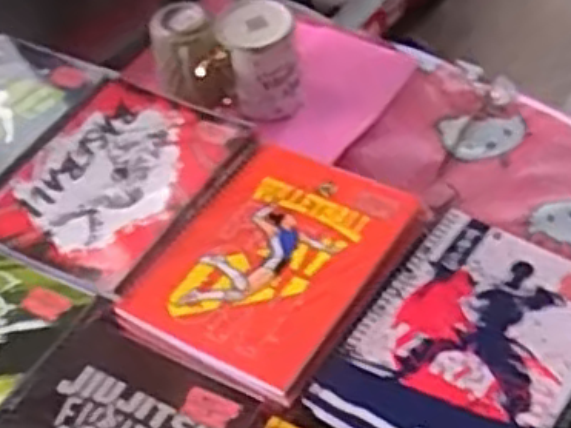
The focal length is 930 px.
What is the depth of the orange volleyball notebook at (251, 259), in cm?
69.7
